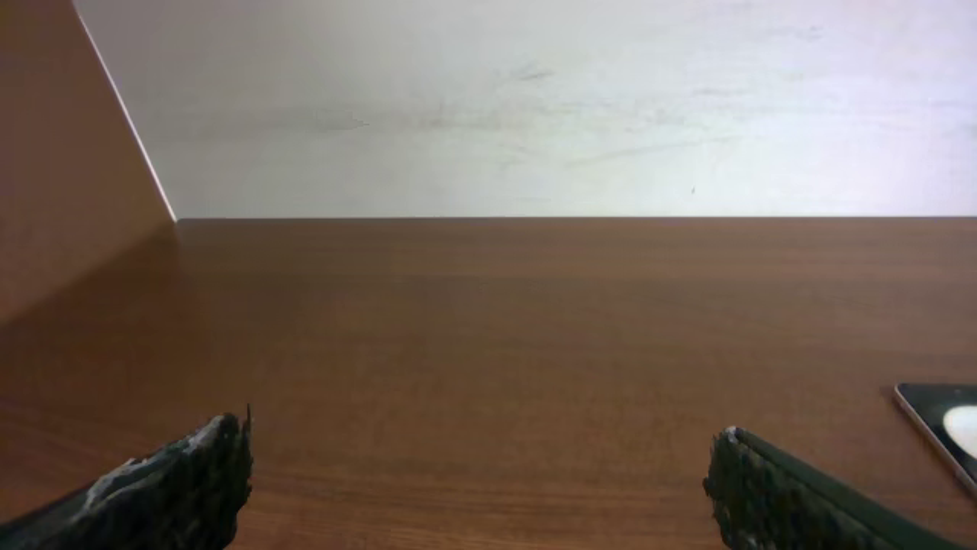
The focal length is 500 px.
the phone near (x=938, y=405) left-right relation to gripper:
Right.
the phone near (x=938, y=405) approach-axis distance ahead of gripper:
17.6 centimeters.
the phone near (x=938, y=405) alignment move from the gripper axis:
28.8 centimeters to the right, then 14.0 centimeters down.
